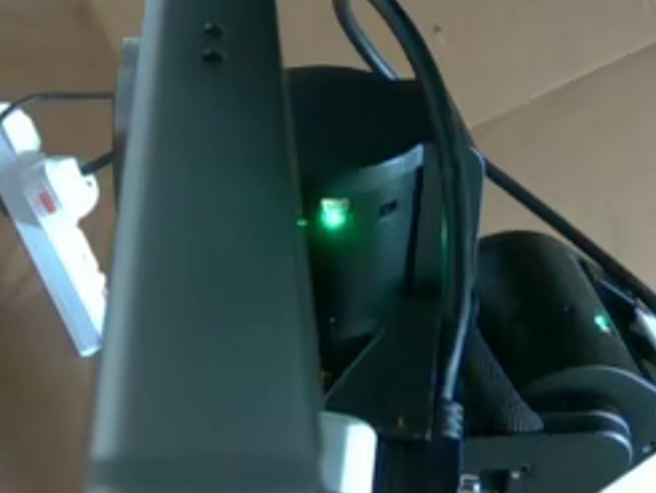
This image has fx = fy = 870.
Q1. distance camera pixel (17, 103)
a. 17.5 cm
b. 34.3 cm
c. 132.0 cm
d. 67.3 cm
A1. d

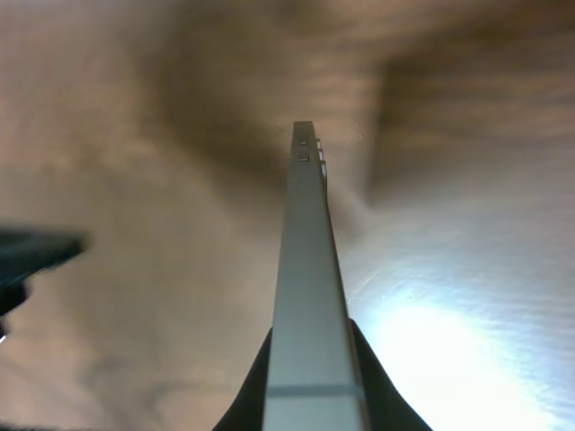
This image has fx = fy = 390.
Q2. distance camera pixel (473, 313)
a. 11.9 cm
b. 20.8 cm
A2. b

